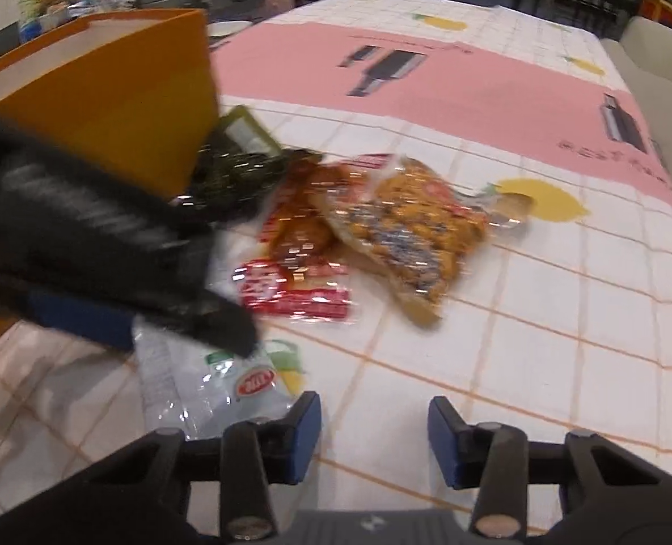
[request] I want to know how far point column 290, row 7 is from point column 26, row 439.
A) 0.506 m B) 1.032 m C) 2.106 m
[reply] C
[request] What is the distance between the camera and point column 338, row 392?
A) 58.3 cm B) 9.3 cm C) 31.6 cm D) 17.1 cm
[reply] D
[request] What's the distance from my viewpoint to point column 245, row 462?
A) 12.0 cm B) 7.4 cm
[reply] B
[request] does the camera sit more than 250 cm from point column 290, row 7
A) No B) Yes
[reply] A
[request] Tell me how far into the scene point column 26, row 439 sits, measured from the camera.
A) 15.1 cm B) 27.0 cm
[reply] A
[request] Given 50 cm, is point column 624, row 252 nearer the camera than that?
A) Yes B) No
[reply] A
